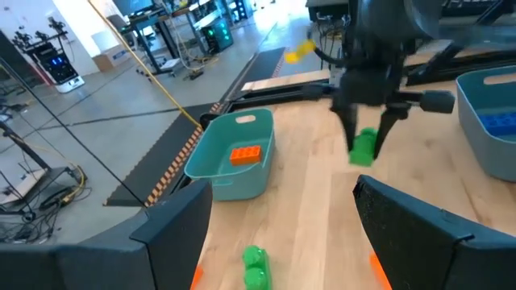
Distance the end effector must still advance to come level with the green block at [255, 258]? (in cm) 17.4 cm
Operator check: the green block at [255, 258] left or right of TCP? left
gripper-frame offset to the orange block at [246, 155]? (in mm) 41 mm to the left / 151 mm down / 419 mm forward
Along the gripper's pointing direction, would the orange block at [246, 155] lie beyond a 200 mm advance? yep
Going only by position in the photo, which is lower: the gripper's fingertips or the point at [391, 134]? the gripper's fingertips
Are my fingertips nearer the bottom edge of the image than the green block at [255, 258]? nope
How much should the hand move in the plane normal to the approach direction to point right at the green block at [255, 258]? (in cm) 1.7 cm to the left / 19.7 cm down
